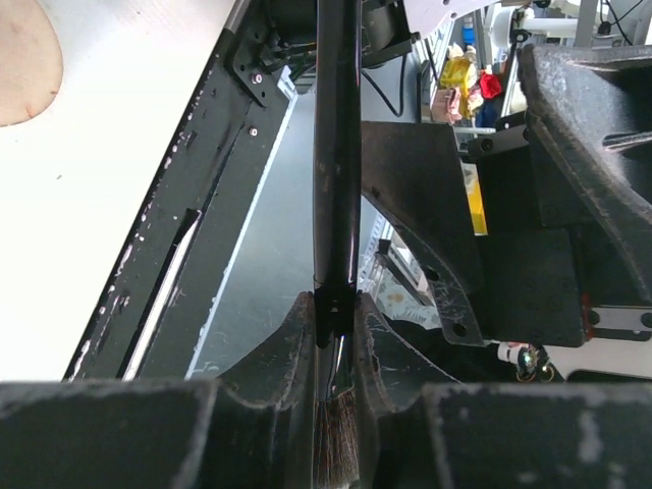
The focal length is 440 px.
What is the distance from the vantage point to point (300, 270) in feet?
1.982

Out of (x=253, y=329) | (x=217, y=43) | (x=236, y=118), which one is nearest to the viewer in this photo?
(x=217, y=43)

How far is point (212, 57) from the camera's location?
409mm

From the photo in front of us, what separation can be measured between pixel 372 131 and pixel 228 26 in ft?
1.082

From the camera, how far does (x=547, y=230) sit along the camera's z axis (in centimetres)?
17.4

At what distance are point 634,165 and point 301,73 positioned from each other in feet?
1.487

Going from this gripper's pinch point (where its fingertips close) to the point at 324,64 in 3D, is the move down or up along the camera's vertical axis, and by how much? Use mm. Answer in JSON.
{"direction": "up", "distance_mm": 67}

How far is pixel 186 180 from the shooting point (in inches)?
15.93

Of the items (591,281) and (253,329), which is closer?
(591,281)

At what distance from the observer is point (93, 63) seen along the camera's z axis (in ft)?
1.031

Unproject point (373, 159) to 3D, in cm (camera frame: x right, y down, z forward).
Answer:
(1.7, -3.0, 15.3)

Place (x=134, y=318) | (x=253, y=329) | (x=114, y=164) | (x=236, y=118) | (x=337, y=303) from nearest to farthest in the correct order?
1. (x=337, y=303)
2. (x=114, y=164)
3. (x=134, y=318)
4. (x=236, y=118)
5. (x=253, y=329)

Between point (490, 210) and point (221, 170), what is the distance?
1.006 feet

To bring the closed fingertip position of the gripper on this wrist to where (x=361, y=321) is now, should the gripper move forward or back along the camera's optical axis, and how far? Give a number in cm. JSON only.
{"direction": "back", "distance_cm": 4.0}

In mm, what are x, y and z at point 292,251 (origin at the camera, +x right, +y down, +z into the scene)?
(-43, 9, 578)

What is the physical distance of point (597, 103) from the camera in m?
0.106

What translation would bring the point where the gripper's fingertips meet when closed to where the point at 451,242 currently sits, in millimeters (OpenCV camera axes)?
(48, -19, 27)

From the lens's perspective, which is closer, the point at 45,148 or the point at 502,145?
the point at 502,145

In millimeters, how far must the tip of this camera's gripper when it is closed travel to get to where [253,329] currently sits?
398

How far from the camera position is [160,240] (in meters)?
0.389

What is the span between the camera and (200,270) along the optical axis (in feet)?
1.424

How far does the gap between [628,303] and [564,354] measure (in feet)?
0.118

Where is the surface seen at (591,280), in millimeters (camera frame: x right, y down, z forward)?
(110, 15, 176)

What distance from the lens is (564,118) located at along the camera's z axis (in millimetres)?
95

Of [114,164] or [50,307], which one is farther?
[114,164]

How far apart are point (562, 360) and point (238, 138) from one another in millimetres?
362

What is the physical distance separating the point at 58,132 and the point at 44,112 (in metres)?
0.015
